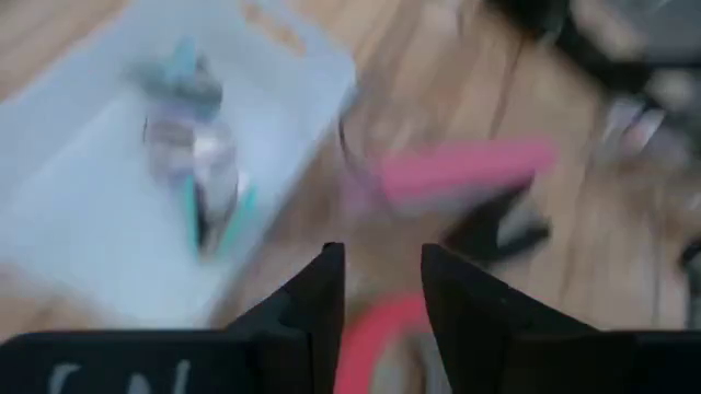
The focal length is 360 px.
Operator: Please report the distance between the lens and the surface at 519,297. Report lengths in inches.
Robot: 2.8 in.
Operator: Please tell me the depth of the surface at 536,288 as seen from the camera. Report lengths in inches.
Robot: 13.7 in.
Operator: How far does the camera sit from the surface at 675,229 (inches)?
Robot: 17.4 in.
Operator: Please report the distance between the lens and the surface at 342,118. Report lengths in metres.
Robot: 0.317 m.
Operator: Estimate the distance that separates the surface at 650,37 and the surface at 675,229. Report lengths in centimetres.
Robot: 36.0 cm.
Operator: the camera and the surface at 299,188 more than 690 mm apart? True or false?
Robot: False.
